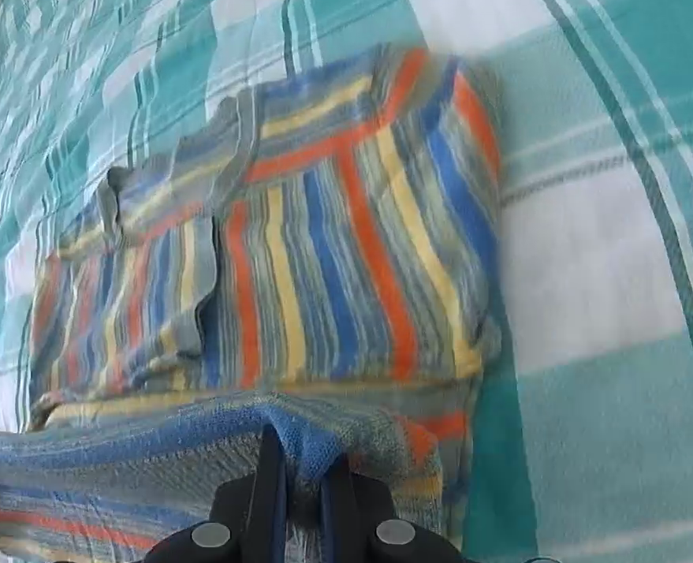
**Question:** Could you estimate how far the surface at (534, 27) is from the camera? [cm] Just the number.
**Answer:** 21.5

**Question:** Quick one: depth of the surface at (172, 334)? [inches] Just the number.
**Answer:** 11.0

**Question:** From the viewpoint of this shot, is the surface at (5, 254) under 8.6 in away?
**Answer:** no

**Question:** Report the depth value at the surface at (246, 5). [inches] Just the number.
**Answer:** 14.4

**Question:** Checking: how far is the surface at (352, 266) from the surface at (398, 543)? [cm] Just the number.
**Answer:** 16.6

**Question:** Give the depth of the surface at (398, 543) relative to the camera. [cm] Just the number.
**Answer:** 7.2

